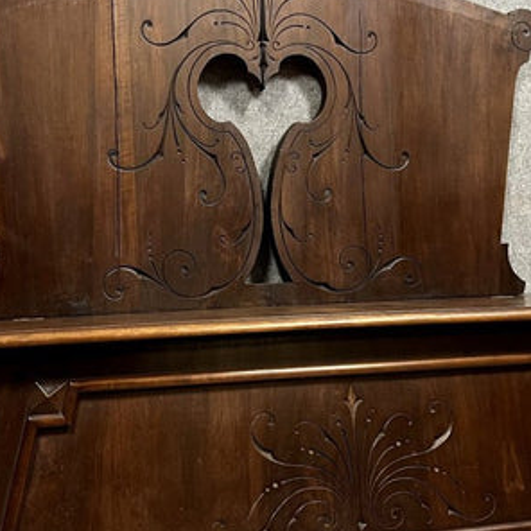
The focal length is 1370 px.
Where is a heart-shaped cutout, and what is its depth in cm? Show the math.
Location: (261, 103)
Endpoints: (198, 92), (318, 112)
Apparent size = √((318 − 198)² + (112 − 92)²) = 122 px
True size ≈ 22.0 cm
Depth = focal length × true size ÷ apparent size = 1370 × 22.0 ÷ 122 = 247.0 cm
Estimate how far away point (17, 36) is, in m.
2.275
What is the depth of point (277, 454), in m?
2.031
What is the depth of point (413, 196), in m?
2.484
